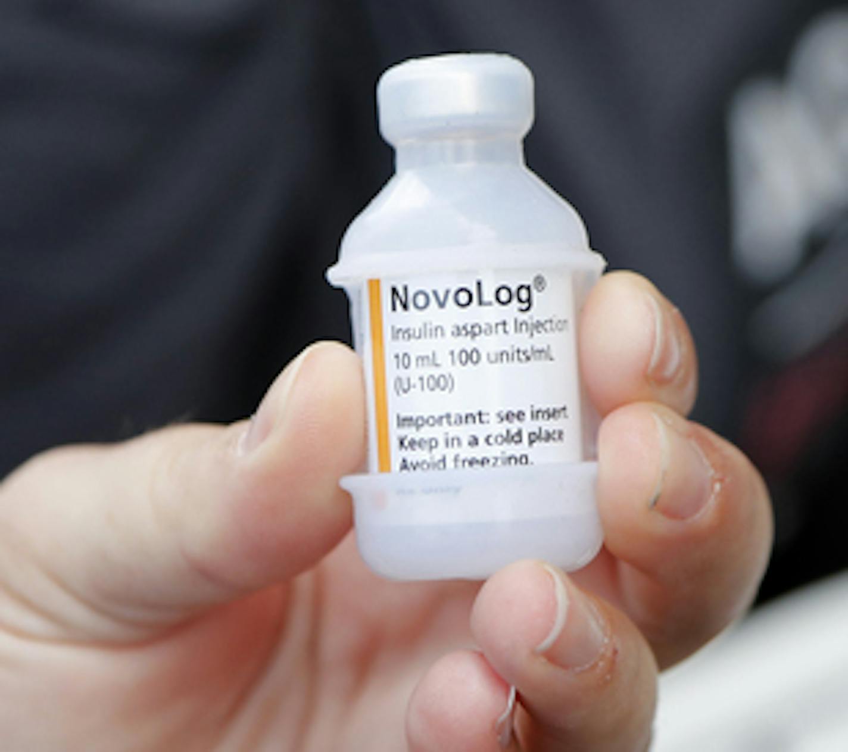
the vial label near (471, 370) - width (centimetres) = 2.1
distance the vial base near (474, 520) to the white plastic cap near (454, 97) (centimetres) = 4.2
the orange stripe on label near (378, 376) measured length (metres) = 0.019
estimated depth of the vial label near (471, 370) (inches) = 6.5
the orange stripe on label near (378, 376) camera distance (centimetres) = 17.0
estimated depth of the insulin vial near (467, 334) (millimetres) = 165
